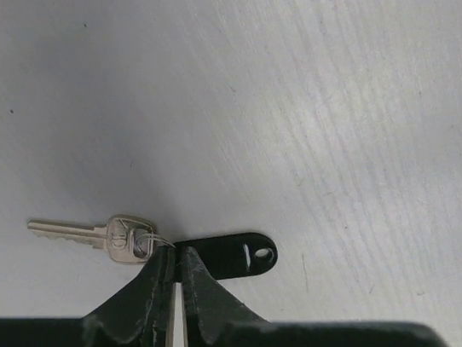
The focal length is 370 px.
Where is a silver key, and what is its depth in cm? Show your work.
Pixel: (112, 238)
Opposite edges: (27, 225), (153, 243)
Apparent span = sqrt((153 - 27)^2 + (243 - 225)^2) = 127 px
Actual span: about 5.3 cm
Distance from the camera = focal length * actual span / apparent span = 370 * 5.3 / 127 = 15.4 cm
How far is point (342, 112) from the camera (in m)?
0.114
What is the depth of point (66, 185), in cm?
14.0
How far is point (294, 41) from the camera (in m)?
0.103
